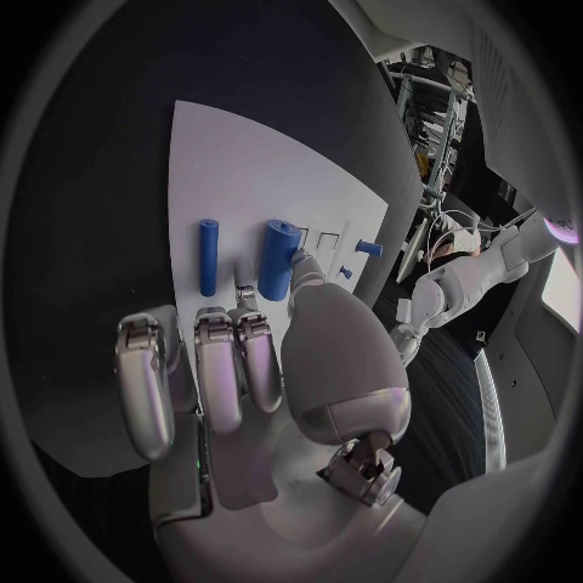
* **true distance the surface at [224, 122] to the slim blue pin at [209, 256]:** 81 millimeters.
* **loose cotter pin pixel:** No loose cotter pin visible.
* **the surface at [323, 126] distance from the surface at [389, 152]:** 193 millimeters.
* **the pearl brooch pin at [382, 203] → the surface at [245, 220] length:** Not visible.
